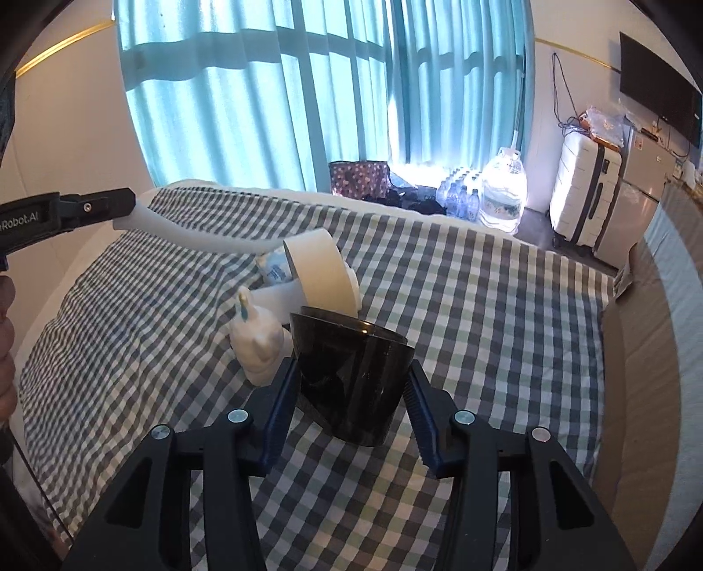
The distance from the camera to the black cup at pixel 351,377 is 0.102 metres.
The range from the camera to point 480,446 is 0.060 metres.
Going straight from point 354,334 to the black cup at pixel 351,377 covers 0.018 metres.
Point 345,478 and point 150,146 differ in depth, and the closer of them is point 345,478.
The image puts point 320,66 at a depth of 0.933 metres.
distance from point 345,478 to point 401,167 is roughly 1.964 metres
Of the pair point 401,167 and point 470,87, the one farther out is point 401,167.
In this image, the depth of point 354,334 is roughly 0.100 metres.
